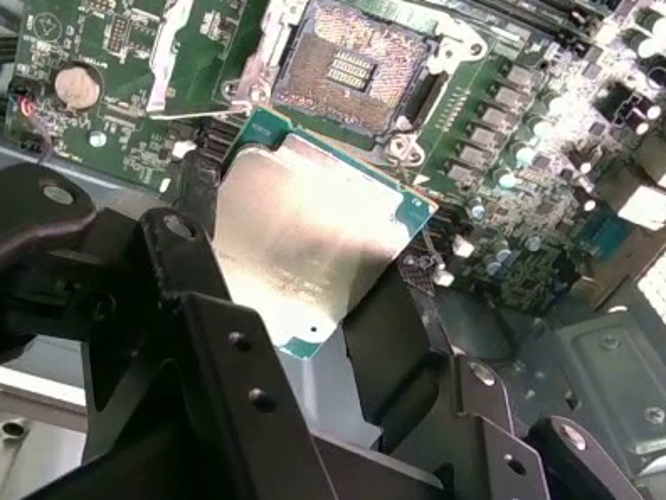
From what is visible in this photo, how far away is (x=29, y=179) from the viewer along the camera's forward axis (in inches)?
3.95

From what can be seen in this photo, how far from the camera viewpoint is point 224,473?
68 mm

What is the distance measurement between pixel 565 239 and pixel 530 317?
0.048 meters

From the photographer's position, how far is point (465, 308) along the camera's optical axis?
0.368 m

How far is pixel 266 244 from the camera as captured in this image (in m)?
0.143

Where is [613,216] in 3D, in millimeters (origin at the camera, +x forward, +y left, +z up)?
(354, -139, 17)

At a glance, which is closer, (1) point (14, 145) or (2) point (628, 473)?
(2) point (628, 473)

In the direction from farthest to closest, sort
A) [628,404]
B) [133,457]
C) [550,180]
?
[550,180] → [628,404] → [133,457]

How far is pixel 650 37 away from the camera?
0.302 metres

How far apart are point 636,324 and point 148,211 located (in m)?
0.275

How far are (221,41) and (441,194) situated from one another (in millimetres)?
132

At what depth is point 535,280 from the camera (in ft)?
1.239

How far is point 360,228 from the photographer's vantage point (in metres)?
0.144

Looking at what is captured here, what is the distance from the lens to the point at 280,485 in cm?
6.8

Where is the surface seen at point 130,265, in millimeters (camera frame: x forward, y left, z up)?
(107, 33, -2)

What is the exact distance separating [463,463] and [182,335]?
0.146 feet

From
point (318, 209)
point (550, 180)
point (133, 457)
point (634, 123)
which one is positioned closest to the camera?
point (133, 457)

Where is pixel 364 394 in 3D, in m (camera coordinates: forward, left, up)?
(0.142, -0.006, -0.031)

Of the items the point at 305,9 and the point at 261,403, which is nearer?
the point at 261,403

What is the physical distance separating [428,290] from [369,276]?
0.013m

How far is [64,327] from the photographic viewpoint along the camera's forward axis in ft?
0.336

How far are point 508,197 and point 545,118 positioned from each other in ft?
0.141

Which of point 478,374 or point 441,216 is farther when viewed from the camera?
point 441,216
